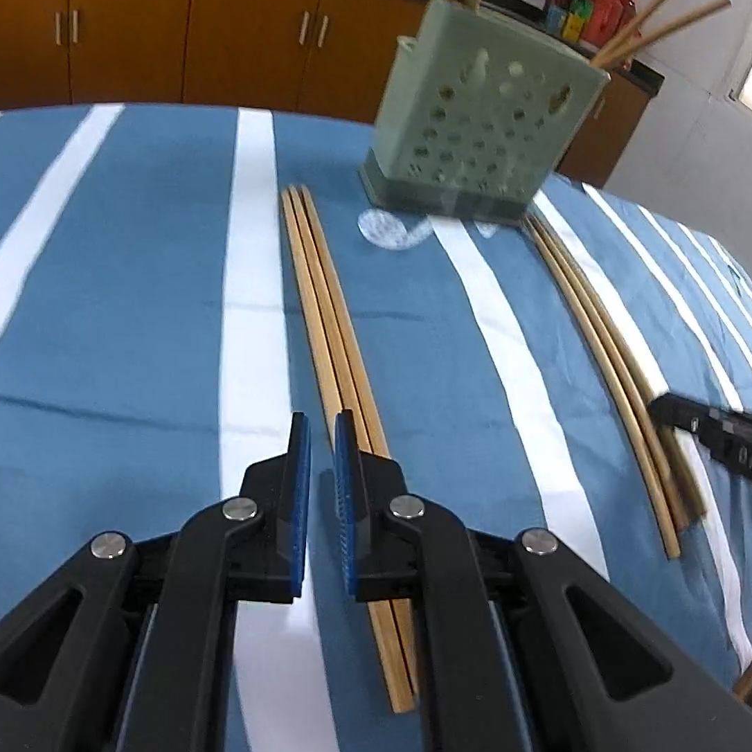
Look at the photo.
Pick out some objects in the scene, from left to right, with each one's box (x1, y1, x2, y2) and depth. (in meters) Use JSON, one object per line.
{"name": "wooden chopstick", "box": [282, 190, 415, 713], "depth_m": 0.174}
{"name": "wooden chopstick", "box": [294, 186, 419, 696], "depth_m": 0.159}
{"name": "wooden chopstick", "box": [528, 222, 681, 558], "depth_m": 0.159}
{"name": "wooden chopstick", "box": [530, 217, 690, 533], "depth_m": 0.233}

